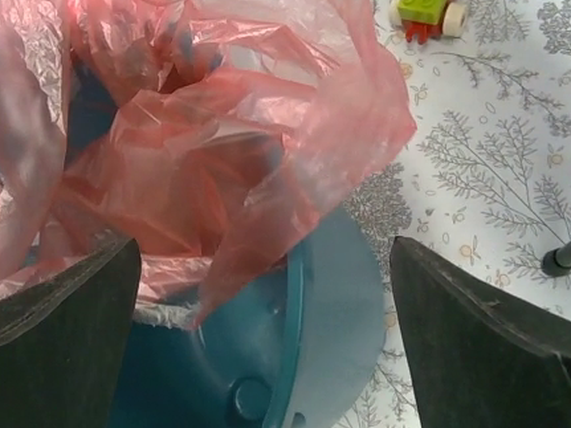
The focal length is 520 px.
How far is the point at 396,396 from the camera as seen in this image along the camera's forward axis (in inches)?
16.01

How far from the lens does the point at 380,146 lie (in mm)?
164

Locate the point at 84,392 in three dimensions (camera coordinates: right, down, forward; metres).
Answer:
(-0.042, 0.037, 0.108)

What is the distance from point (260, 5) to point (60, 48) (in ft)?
0.27

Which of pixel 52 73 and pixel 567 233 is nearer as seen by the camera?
pixel 52 73

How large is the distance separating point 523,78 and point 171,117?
333 mm

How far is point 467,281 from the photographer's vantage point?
11.1 centimetres

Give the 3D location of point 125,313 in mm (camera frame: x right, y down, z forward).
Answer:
(-42, 26, 135)

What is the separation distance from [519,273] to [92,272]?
13.88 inches

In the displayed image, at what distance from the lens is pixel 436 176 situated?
42.6 cm

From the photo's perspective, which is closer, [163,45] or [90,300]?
[90,300]

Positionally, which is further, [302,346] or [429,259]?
[302,346]

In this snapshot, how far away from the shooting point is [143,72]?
205 millimetres

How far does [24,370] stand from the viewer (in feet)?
0.27

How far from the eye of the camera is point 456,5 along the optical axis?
0.42 m

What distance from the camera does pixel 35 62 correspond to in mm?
199

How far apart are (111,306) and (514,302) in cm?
8.8

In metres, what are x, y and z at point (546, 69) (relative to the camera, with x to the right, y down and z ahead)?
(0.207, -0.115, 0.410)

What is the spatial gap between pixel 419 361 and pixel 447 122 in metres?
0.34

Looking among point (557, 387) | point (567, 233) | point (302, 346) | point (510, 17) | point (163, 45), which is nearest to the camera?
point (557, 387)

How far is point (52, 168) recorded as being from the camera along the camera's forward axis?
202mm

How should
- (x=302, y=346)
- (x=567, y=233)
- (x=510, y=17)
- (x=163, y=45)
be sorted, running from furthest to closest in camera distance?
1. (x=510, y=17)
2. (x=567, y=233)
3. (x=163, y=45)
4. (x=302, y=346)

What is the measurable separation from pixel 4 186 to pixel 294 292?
5.09 inches
